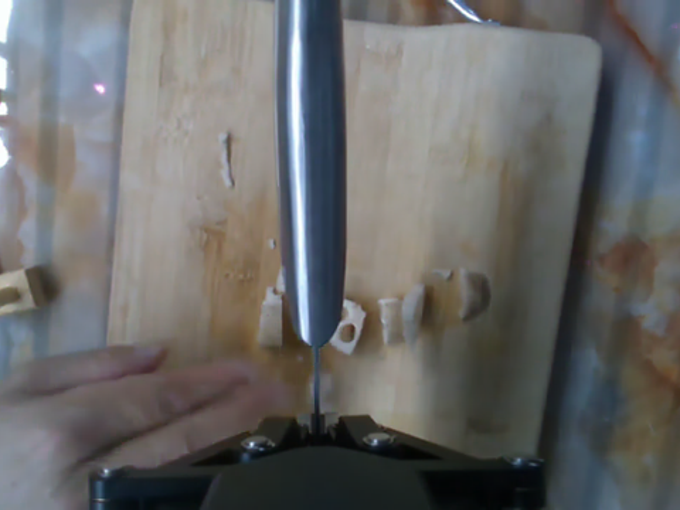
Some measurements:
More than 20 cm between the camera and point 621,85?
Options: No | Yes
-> Yes
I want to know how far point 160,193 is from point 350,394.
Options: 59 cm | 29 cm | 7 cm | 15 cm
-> 15 cm
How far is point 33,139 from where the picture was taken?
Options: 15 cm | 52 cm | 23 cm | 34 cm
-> 34 cm
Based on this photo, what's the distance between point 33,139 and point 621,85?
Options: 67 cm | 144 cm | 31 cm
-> 31 cm
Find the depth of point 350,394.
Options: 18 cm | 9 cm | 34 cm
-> 34 cm
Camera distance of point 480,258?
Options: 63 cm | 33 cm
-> 33 cm
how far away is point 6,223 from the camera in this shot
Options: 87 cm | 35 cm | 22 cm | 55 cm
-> 35 cm
